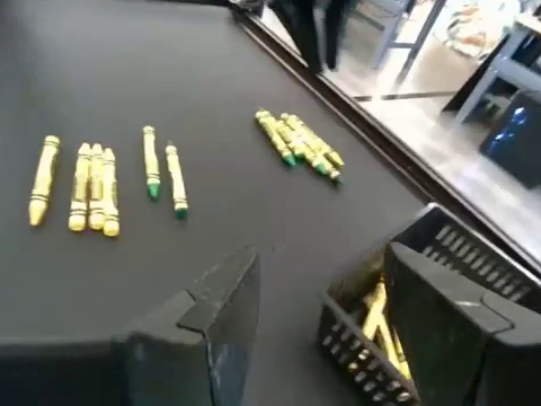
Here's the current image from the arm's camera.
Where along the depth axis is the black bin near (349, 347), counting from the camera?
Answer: 0.20 m
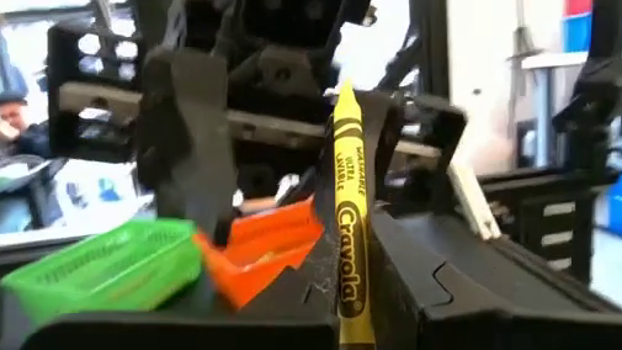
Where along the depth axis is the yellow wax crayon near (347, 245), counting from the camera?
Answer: 0.10 m
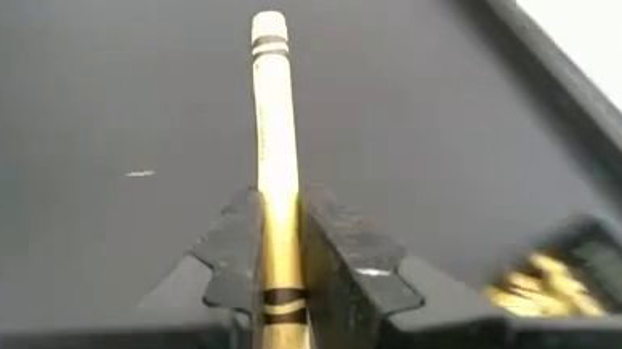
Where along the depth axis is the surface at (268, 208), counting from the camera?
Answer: 0.10 m
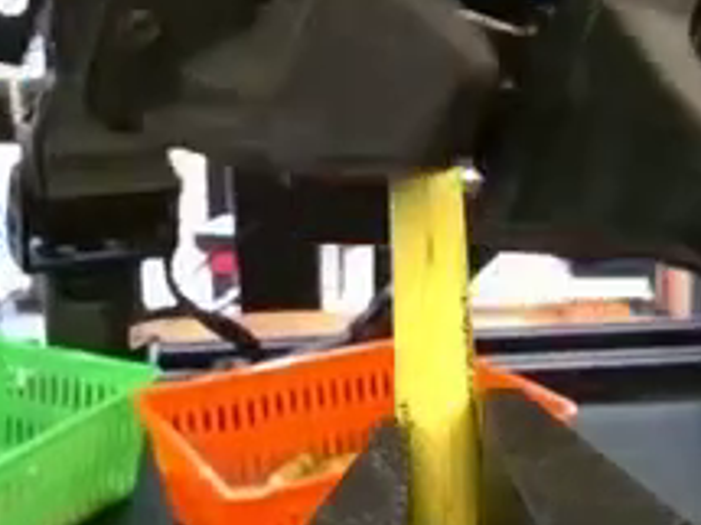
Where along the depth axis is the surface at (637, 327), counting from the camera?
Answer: 0.63 m
